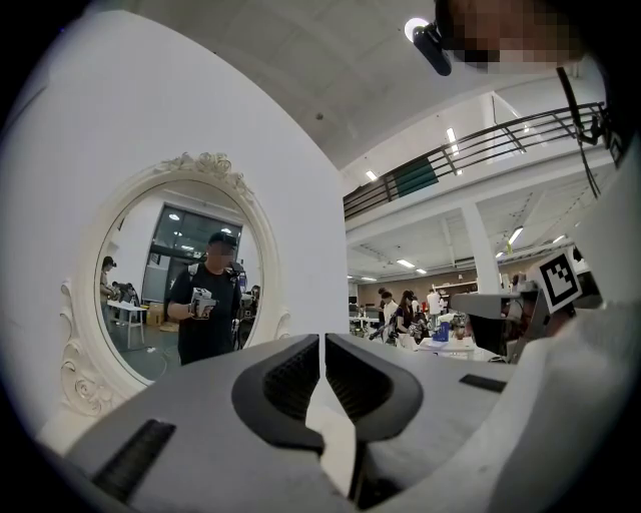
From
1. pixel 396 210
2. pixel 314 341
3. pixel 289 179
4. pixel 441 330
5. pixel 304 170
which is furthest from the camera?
pixel 396 210

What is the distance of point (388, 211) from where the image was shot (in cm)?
255.6

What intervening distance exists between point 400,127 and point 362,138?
108.4 centimetres

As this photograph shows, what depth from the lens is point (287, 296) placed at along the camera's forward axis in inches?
19.64

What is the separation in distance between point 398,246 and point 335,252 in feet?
12.778

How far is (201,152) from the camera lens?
1.069ft

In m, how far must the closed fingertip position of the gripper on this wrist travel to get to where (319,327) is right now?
0.517

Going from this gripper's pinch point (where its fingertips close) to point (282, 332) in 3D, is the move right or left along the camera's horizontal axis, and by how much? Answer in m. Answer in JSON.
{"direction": "left", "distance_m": 0.127}

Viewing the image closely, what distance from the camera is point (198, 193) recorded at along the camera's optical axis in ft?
1.163

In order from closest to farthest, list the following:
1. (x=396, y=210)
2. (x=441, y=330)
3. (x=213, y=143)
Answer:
(x=213, y=143) → (x=441, y=330) → (x=396, y=210)

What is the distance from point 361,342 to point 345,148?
5.153m

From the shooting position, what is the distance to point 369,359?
67mm

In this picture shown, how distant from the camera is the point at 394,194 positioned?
2.739 m

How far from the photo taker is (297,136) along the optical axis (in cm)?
72.9

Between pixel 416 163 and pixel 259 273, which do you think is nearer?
pixel 259 273

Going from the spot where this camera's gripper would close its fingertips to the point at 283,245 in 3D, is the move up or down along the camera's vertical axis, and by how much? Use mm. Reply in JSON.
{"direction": "up", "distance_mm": 94}

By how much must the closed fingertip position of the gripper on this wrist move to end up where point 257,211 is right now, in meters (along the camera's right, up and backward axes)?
(-0.209, 0.197, -0.335)

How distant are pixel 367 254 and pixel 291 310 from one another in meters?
4.018

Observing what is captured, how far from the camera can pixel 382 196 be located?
116.57 inches

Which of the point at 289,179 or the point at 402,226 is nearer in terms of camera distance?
the point at 289,179

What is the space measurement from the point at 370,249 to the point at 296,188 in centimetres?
396.9

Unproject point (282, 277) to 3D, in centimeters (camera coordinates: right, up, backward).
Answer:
(-13.2, -6.7, -50.0)

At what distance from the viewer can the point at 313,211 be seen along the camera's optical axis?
686mm

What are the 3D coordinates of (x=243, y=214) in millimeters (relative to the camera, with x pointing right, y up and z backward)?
(-246, 134, -436)

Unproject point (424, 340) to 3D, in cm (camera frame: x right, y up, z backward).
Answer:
(172.4, -139.9, -207.0)

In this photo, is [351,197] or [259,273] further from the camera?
[351,197]

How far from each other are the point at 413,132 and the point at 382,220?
10.099 feet
